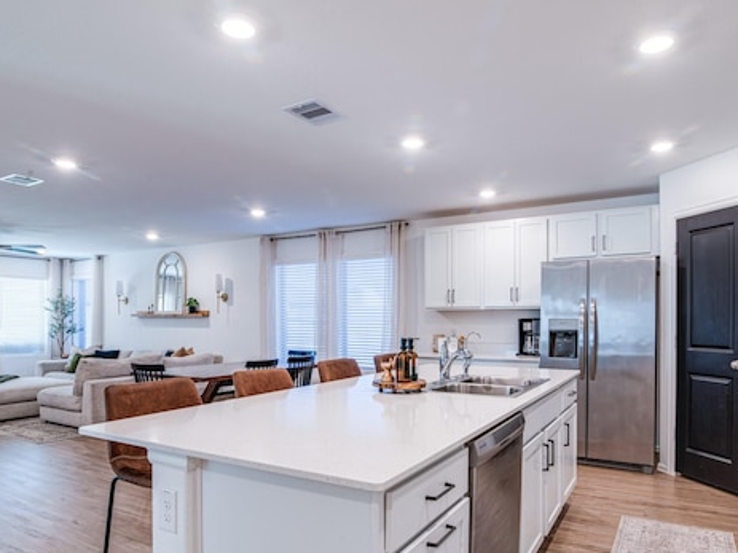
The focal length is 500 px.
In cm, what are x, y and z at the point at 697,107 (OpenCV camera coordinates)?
(196, -100, 295)

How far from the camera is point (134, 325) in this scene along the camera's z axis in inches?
376

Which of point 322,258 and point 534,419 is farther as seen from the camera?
point 322,258

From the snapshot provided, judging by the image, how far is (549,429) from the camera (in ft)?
8.85

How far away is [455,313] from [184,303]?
16.5ft

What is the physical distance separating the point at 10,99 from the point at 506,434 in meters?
3.25

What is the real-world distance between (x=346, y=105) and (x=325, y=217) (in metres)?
3.36

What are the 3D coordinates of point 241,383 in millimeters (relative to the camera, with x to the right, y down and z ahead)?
(-666, 565, 2658)

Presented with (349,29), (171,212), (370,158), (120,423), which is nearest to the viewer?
(120,423)

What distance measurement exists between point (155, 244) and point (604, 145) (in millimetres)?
7482

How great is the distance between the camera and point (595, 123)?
3.23 m

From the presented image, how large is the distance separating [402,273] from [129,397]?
4503mm

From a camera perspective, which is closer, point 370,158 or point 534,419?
point 534,419

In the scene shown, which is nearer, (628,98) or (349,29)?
(349,29)

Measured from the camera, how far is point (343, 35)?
2301 millimetres

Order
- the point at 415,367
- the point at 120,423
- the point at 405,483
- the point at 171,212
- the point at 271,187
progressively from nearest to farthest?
1. the point at 405,483
2. the point at 120,423
3. the point at 415,367
4. the point at 271,187
5. the point at 171,212

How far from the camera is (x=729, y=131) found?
3325 mm

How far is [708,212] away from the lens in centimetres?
387

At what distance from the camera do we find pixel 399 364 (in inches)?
108

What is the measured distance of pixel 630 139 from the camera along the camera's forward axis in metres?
3.49

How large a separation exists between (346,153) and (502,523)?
9.29 feet

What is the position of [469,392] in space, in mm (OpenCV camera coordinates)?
(574, 664, 2807)

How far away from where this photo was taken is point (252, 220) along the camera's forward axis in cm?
661
